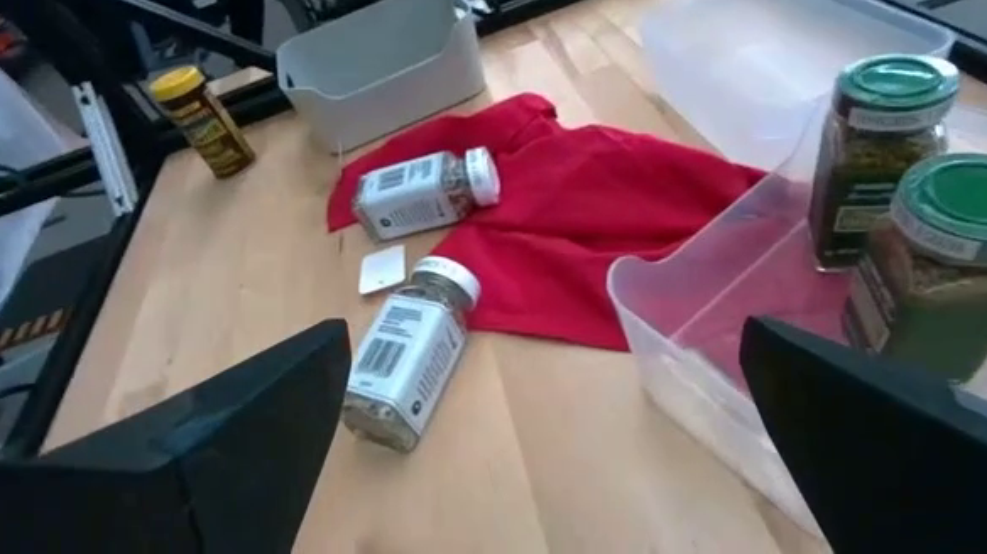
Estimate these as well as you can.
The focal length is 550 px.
> Is `depth(the white cap at column 480, row 166) - depth(the green-capped jar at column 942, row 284)` positive or negative?
positive
> Shifting my gaze from the green cap at column 964, row 193 to the white cap at column 480, row 166 in this shot, do my eyes move left or right?
left
> If a level laser beam moves downward across the image from its top, which of the green-capped jar or the green cap at column 964, row 193 does it cross first?
the green cap
> If an ultrasonic sensor beside the lens pinged both, which echo would return first: the white cap at column 480, row 166 or the green cap at column 964, row 193?
the green cap
> In which direction, right or left, would the green-capped jar travel across the frame if it were brought toward the middle?
left
> Seen from the camera, does reaching the green-capped jar from its left put the hand between the white cap at column 480, row 166 and the green-capped jar?
yes
